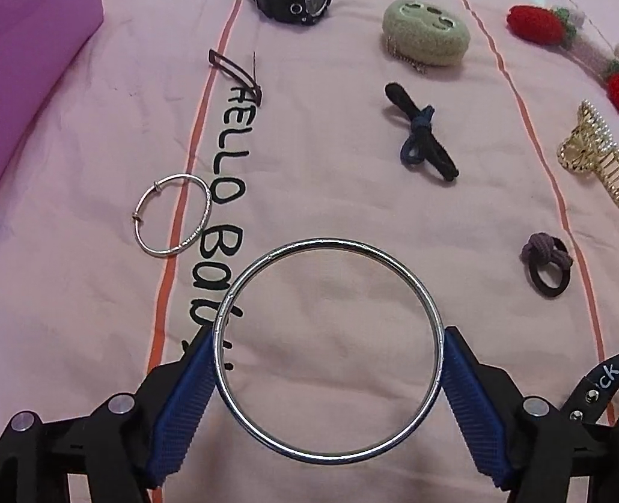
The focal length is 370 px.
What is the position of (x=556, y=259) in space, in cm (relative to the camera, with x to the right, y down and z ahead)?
(14.6, 0.6, 18.4)

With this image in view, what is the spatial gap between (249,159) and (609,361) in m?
0.241

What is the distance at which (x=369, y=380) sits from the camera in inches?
6.47

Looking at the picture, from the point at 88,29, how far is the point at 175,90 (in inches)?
6.14

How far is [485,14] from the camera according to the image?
316 mm

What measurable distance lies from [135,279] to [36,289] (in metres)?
0.068

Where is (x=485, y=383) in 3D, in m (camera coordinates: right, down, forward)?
(0.045, 0.035, 0.084)

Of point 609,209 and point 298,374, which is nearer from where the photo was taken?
point 298,374

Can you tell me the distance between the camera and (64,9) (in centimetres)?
21.3

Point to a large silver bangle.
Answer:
[328,250]

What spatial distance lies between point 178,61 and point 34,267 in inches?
7.53

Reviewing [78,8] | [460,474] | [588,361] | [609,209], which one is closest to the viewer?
[460,474]

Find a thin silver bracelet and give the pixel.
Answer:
(173, 212)

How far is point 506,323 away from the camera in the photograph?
0.579 ft

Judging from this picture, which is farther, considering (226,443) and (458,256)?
(458,256)

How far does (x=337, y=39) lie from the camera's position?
0.909 feet

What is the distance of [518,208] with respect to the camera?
20.7 cm

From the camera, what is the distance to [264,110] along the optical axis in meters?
0.238

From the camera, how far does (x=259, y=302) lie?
0.592ft
